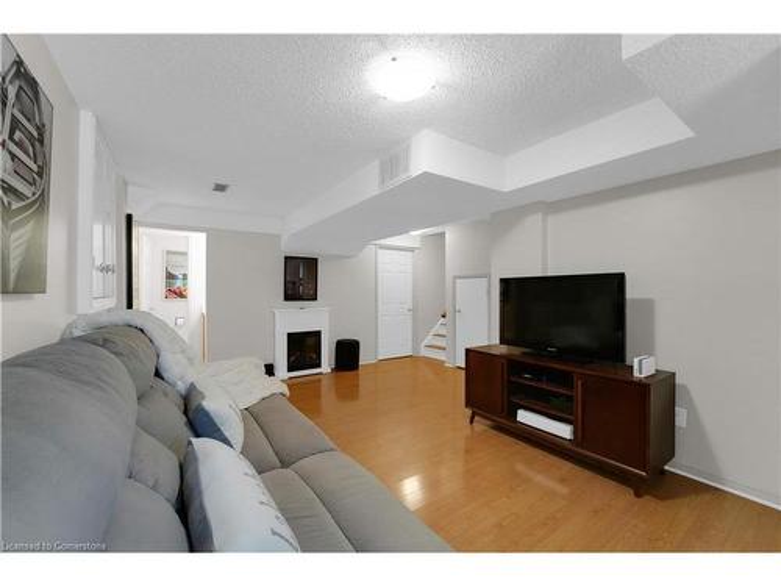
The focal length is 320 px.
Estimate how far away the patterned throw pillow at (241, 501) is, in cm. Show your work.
Endpoints: (186, 532), (293, 532)
Real span: about 24.7 cm
Span in pixels = 293 - 186 = 107 px
Depth = focal length * real span / span in pixels = 320 * 24.7 / 107 = 73.9 cm
